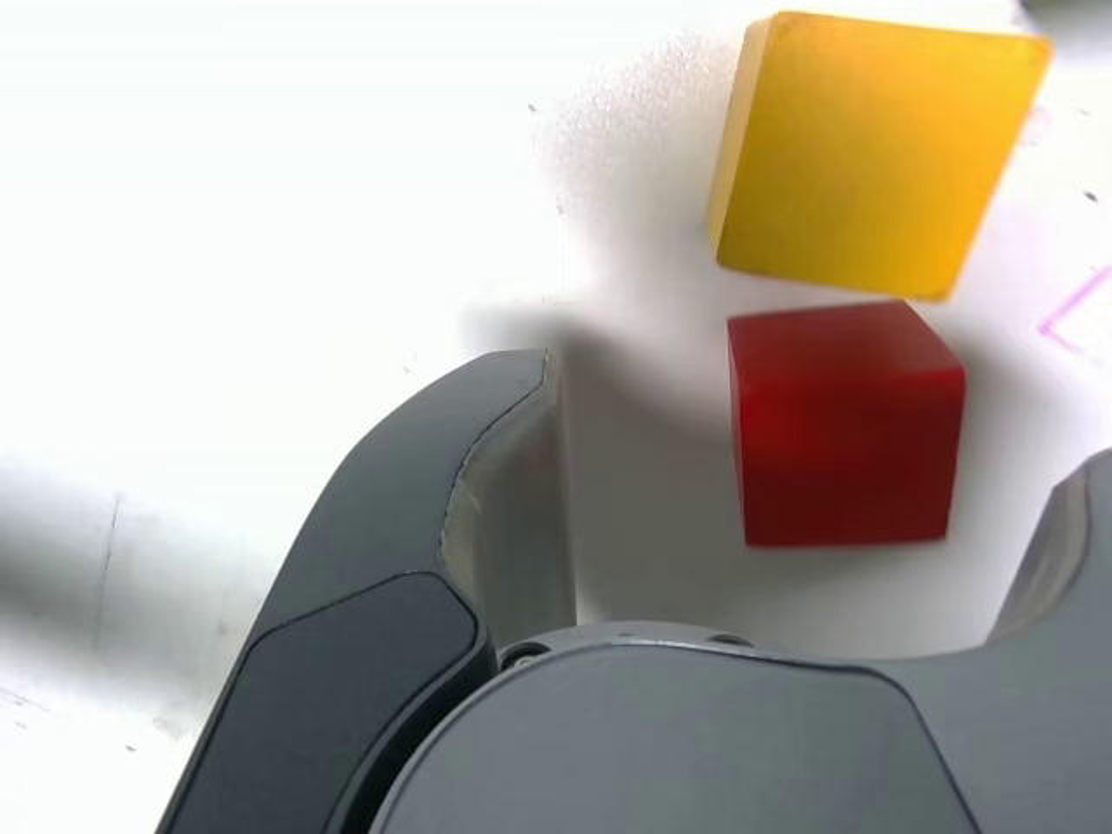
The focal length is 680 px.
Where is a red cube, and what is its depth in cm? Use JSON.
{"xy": [843, 423], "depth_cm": 12.5}
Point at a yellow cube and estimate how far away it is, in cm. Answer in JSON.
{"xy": [871, 148], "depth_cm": 10.5}
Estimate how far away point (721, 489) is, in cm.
18.5
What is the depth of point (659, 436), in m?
0.181
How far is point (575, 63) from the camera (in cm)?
14.1
